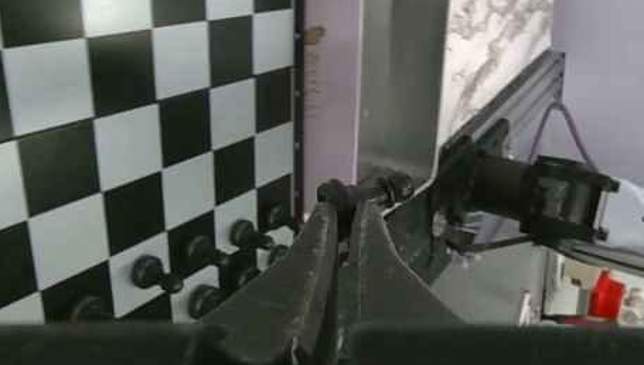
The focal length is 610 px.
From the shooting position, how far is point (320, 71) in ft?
1.16

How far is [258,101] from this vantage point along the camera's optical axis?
0.33 m

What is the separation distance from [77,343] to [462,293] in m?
0.73

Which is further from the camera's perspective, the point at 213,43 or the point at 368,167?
the point at 368,167

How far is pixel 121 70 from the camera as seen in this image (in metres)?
0.26

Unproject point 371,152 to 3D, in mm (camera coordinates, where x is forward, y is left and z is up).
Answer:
(465, -38, 24)

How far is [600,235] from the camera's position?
1.823 ft

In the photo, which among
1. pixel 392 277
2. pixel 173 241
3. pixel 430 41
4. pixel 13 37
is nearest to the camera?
pixel 392 277

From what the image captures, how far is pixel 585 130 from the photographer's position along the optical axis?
0.88 metres

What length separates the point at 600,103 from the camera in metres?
0.85

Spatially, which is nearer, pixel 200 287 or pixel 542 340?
pixel 542 340

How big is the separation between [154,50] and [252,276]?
0.15 metres

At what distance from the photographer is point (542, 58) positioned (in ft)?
2.61

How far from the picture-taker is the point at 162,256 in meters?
0.30

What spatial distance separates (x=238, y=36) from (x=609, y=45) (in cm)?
67.1

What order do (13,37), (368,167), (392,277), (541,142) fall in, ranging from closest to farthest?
(392,277)
(13,37)
(368,167)
(541,142)

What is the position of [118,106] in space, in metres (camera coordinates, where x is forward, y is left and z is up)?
(0.260, 0.084, 0.032)

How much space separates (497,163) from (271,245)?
351 mm

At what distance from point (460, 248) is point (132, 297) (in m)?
0.44

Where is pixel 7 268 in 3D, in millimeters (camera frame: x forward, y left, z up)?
(241, 116, -31)

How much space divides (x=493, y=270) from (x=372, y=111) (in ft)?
1.45

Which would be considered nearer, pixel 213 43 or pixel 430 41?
pixel 213 43

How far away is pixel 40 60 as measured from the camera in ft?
0.75
